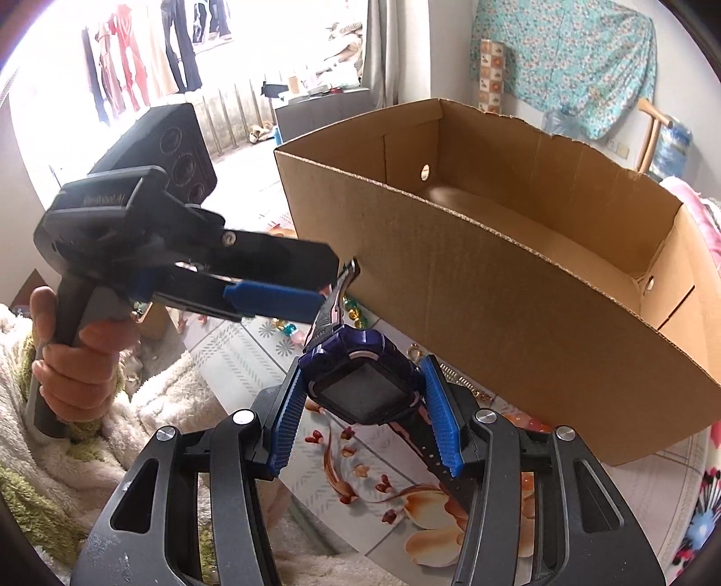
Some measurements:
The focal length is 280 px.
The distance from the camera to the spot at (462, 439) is 7 cm.
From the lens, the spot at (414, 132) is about 28 cm away.
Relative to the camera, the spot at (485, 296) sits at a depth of 12 cm.
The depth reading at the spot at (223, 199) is 136 cm.
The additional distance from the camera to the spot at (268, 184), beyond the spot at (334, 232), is 119 cm.
